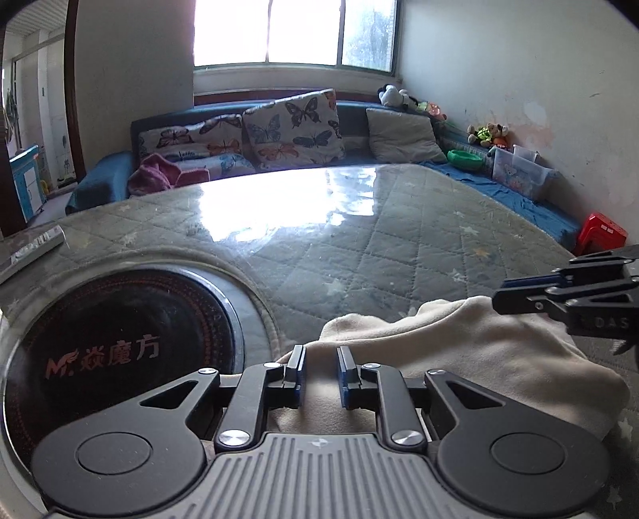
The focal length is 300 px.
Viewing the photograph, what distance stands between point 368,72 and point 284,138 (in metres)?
1.579

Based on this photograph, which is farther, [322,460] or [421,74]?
[421,74]

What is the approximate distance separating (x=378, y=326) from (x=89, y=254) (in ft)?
1.077

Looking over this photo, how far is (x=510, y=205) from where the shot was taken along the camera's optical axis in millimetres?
1343

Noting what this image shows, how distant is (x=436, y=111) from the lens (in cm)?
207.8

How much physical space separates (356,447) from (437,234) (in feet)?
1.083

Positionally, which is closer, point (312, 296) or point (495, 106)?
point (312, 296)

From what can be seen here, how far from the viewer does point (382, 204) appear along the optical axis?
404mm

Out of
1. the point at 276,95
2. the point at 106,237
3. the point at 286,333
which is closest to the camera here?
the point at 286,333

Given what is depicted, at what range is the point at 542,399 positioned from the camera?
0.448 feet

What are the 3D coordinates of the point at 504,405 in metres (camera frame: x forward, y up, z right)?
(0.066, -0.035, 0.052)

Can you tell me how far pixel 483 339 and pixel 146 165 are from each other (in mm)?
1485

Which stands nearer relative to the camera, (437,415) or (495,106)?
(437,415)

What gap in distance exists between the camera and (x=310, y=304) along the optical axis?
232mm

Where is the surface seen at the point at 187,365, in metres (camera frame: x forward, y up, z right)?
(0.181, -0.057, -0.090)

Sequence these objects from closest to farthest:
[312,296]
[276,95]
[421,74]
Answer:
[312,296], [276,95], [421,74]

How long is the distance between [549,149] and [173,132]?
93.18 inches

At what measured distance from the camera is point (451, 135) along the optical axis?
1999 millimetres

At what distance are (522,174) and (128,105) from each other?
2454 millimetres

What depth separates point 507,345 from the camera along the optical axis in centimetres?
16.2

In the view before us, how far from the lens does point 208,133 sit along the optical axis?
139.1 cm

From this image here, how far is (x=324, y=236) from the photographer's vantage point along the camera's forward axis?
318mm

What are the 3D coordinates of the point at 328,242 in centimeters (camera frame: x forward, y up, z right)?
(30.8, 4.0, 0.9)
